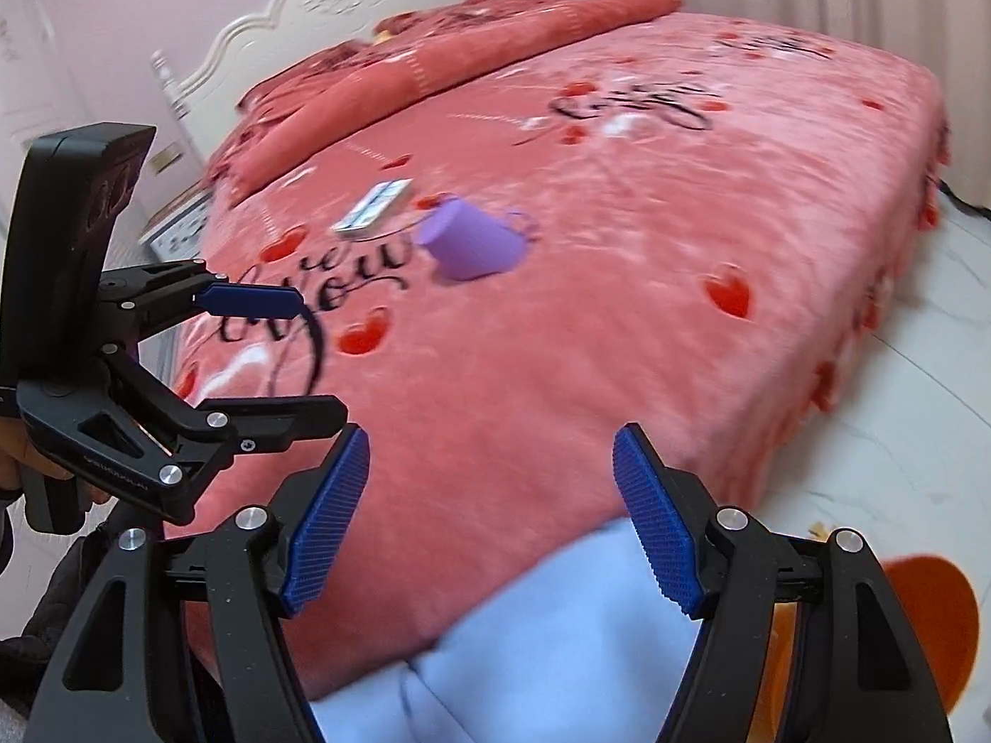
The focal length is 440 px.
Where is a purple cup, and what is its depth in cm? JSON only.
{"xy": [469, 244], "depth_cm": 35.2}
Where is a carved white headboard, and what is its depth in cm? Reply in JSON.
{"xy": [331, 0], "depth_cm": 159.5}
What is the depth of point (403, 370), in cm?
31.7
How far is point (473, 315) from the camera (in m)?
0.339
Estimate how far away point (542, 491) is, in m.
0.247
